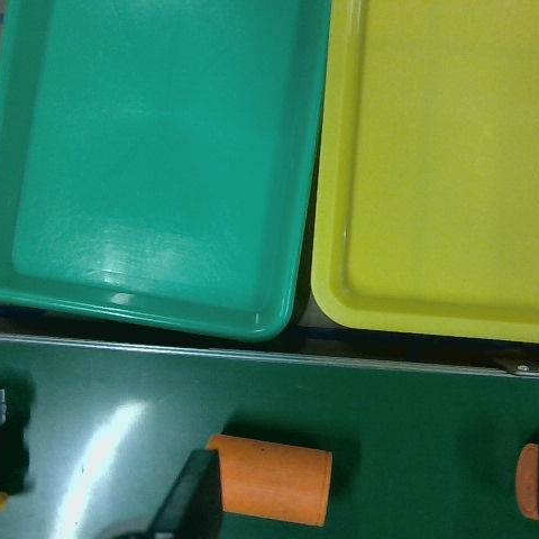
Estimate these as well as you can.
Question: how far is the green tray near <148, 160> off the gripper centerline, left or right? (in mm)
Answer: left by 165 mm

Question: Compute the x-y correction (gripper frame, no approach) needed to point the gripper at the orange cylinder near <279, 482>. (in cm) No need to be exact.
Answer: left by 5 cm and down by 9 cm

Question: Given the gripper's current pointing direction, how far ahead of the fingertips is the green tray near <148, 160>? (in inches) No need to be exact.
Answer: 11 in

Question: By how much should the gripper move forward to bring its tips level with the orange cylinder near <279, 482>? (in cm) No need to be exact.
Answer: 15 cm

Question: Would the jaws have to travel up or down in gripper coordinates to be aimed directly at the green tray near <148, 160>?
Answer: up

